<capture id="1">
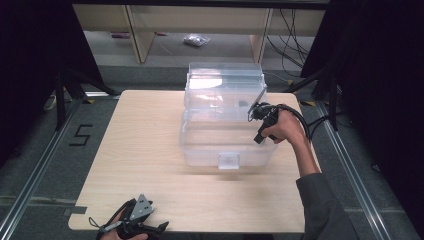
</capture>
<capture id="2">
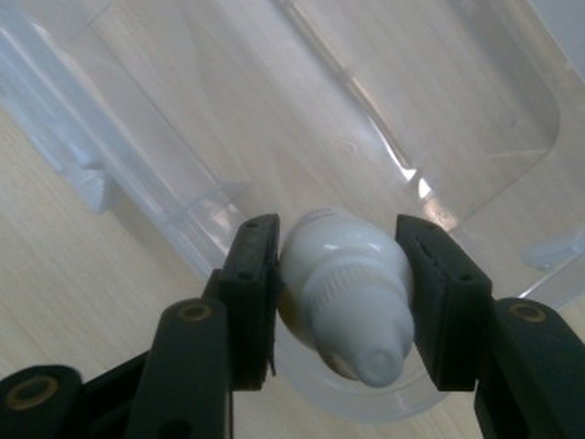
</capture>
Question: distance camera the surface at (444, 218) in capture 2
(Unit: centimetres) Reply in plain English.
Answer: It's roughly 22.7 cm from the lens.

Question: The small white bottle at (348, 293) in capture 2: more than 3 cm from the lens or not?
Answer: yes

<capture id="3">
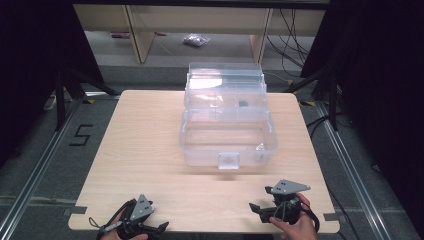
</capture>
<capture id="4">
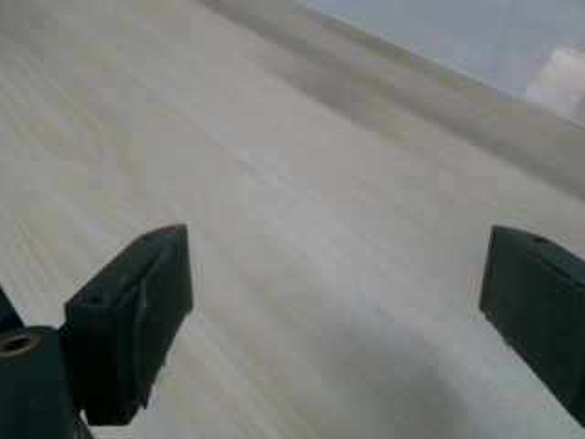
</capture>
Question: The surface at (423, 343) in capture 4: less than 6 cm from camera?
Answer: no

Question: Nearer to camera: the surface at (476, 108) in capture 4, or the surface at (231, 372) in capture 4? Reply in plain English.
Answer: That would be the surface at (231, 372) in capture 4.

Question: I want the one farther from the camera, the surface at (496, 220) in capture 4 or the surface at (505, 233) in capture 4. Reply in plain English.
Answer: The surface at (496, 220) in capture 4, it's more distant.

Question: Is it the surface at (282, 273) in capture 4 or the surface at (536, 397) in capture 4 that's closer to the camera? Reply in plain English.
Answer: The nearer one is the surface at (536, 397) in capture 4.

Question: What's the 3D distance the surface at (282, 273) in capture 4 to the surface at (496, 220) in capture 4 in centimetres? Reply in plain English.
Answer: 8.5 cm

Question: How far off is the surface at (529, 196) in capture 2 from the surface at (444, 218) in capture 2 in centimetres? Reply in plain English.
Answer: approx 5.0 cm

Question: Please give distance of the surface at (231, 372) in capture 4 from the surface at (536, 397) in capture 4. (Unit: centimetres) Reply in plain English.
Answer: Straight line: 9.6 cm.

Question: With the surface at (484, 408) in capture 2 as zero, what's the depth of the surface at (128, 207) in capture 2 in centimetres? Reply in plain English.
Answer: About 15.6 cm further away.

